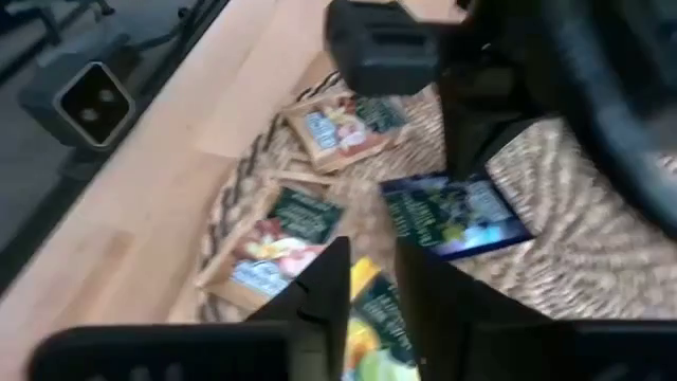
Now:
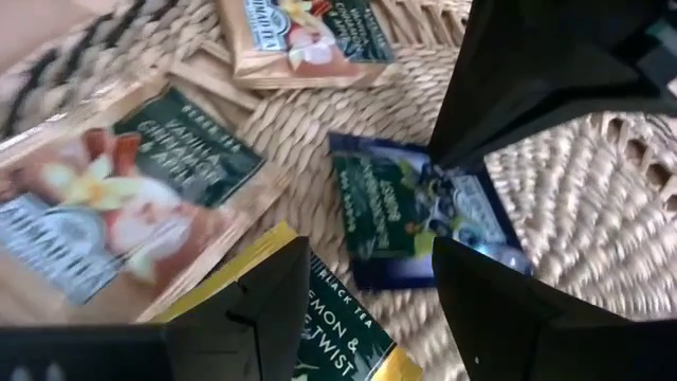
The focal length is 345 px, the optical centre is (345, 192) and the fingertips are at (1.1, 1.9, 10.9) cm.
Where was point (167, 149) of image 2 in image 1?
[293, 220]
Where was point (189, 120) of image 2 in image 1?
[298, 201]
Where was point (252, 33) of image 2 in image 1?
[316, 140]
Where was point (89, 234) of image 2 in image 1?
[274, 271]
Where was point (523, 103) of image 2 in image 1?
[479, 136]
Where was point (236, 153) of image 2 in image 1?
[328, 212]
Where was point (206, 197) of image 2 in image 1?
[319, 239]
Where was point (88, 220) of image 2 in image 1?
[272, 264]
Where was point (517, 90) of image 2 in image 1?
[471, 132]
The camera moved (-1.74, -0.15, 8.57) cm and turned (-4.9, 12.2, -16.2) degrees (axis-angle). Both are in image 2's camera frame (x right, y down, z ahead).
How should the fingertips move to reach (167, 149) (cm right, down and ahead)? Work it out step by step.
Match in image 1: (293, 220)
Lens distortion: small
With the camera's turn undone = (293, 220) rotated by (4.9, -12.2, 16.2) degrees = (213, 164)
Shift in x = 213 - 167 = 46 px
Pixels from centre = 213 - 345 = -132 px
Depth = (focal length * move right - pixels from centre * move ahead) / shift = (345 * (-1.74) - (-132) * 8.57) / 46 = (-600.3 - (-1131.24)) / 46 = 530.94 / 46 = 11.5 cm
Right of the camera = (x - centre x) * depth / focal length = (167 - 345) * 11.5 / 345 = -5.9 cm
Down from the camera = (y - centre y) * depth / focal length = (149 - 192) * 11.5 / 345 = -1.4 cm
From the fingertips = (right, down, depth) - fingertips = (-5.9, -1.4, 11.5) - (1.1, 1.9, 10.9) = (-7.0, -3.3, 0.6) cm
Is that point where the fingertips would close? no
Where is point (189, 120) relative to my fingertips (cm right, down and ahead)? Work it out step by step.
Match in image 1: (298, 201)
Lens distortion: small
With the camera's turn undone = (298, 201) rotated by (4.9, -12.2, 16.2) degrees = (224, 146)
Shift in x = 224 - 189 = 35 px
Pixels from centre = 224 - 345 = -121 px
Depth = (focal length * move right - pixels from centre * move ahead) / shift = (345 * (-1.74) - (-121) * 8.57) / 35 = (-600.3 - (-1036.97)) / 35 = 436.67 / 35 = 12.5 cm
Right of the camera = (x - centre x) * depth / focal length = (189 - 345) * 12.5 / 345 = -5.7 cm
Down from the camera = (y - centre y) * depth / focal length = (120 - 192) * 12.5 / 345 = -2.6 cm
From the fingertips = (right, down, depth) - fingertips = (-5.7, -2.6, 12.5) - (1.1, 1.9, 10.9) = (-6.8, -4.5, 1.6) cm
Is that point where the fingertips would close? no
